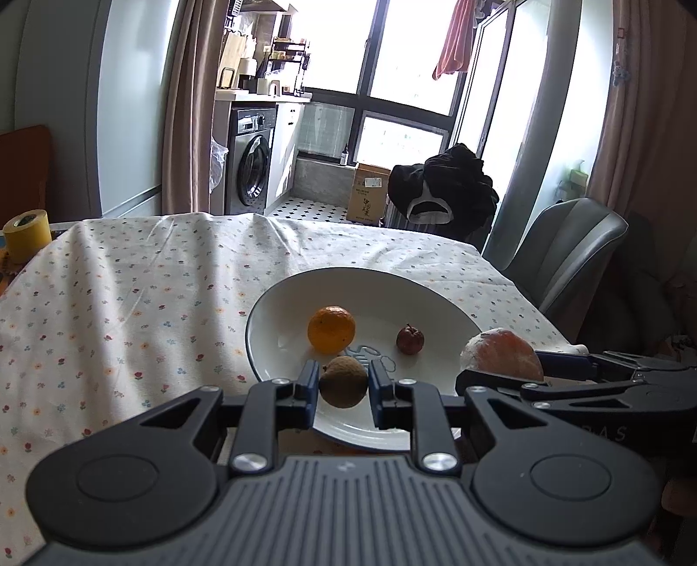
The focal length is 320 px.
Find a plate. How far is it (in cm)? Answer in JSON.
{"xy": [383, 301], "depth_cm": 32.0}
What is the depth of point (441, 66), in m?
1.679
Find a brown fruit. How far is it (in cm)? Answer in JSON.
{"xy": [410, 338], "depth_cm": 27.8}
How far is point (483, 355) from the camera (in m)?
0.178
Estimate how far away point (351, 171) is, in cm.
253.5
